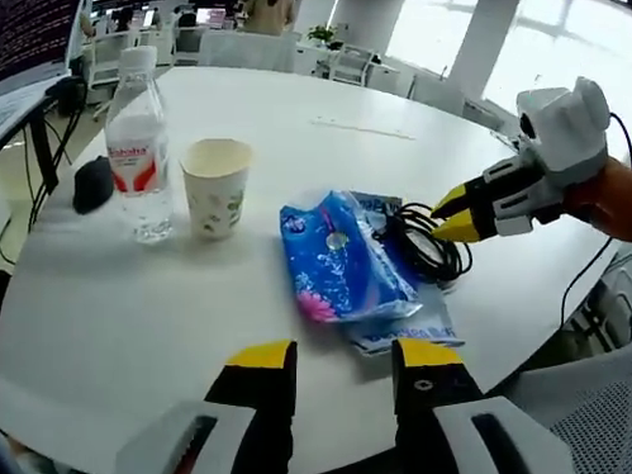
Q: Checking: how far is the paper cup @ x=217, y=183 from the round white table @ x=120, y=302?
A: That's roughly 13.2 cm.
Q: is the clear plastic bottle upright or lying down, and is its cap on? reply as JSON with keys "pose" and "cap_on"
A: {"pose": "upright", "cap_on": true}
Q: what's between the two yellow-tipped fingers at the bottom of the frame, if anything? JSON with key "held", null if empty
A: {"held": null}
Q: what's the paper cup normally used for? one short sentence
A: It's used for drinking from.
